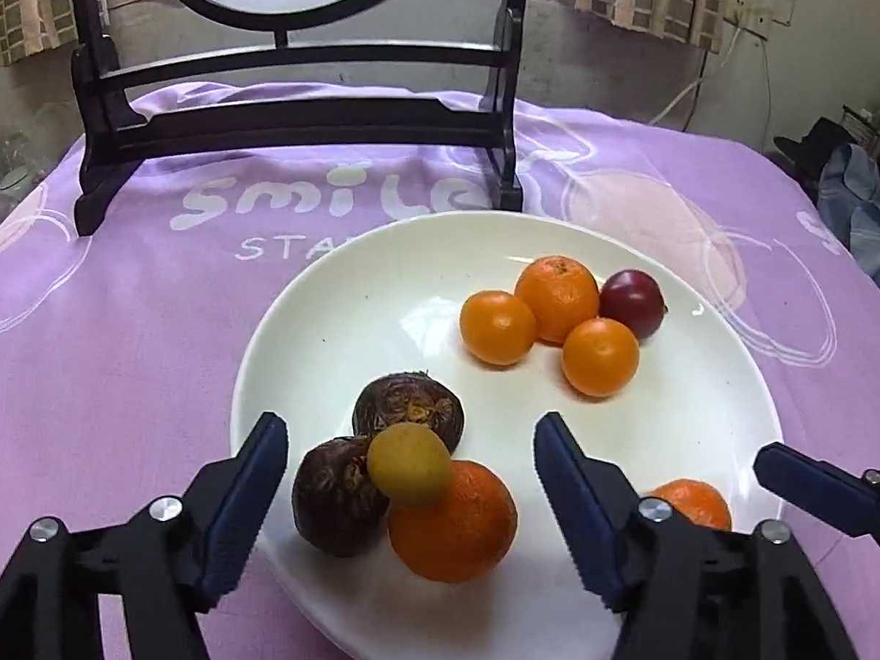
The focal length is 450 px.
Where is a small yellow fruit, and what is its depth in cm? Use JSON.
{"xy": [409, 463], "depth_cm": 12.8}
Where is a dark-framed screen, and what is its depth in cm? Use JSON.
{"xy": [300, 48], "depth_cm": 28.2}
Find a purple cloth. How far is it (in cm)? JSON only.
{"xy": [52, 375], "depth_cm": 19.3}
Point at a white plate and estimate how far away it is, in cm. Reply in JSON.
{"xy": [358, 295], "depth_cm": 23.3}
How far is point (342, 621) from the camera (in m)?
0.112
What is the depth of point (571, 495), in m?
0.090
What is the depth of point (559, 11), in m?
0.758
